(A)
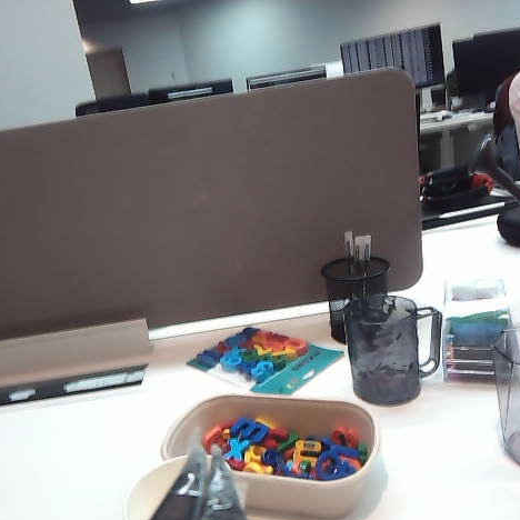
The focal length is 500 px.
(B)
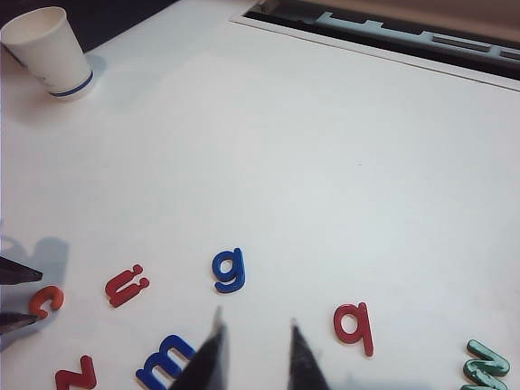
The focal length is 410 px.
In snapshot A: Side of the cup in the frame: right.
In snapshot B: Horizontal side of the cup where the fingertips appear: right
